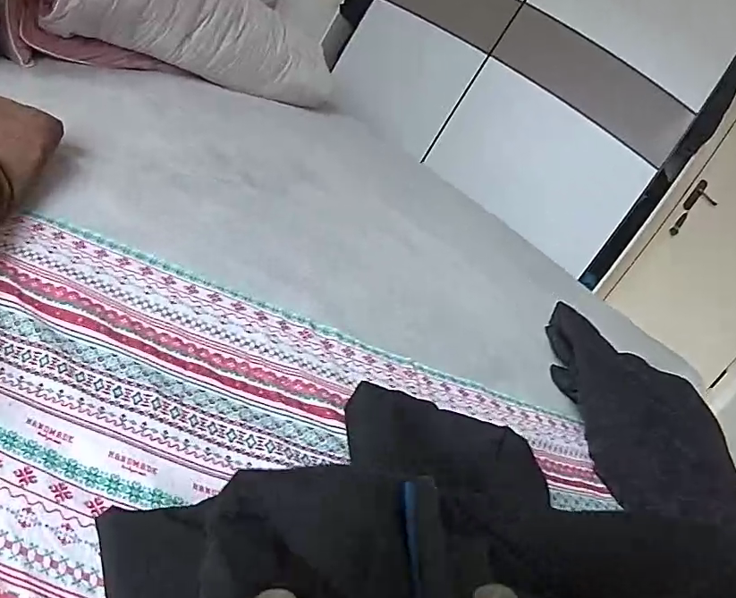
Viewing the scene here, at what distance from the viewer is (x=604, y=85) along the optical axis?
2.067 meters

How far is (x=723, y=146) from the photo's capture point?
2.338 meters

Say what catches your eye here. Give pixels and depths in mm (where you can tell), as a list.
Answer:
- patterned knit-print blanket (44, 403): 368 mm
- black fleecy garment (671, 555)
- bed (242, 188): 900 mm

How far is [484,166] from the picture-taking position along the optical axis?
238.5 cm

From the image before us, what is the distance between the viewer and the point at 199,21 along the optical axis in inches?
45.46

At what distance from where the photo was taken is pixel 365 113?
8.517 feet

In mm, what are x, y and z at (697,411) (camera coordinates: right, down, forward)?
(721, 230, 1036)

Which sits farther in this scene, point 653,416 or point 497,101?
point 497,101

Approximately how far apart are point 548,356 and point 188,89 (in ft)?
3.323

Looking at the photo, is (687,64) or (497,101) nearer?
(687,64)

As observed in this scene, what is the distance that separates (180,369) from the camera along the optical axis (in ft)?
1.584

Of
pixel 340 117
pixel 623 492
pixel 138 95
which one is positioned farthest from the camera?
pixel 340 117

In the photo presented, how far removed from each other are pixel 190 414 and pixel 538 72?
2235 mm

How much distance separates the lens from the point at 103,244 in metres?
0.574

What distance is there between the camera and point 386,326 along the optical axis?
748 millimetres

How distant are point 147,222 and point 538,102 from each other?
200.4 centimetres

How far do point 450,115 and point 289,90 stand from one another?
1124 millimetres

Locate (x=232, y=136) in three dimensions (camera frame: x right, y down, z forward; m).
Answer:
(-0.279, -0.342, 1.092)
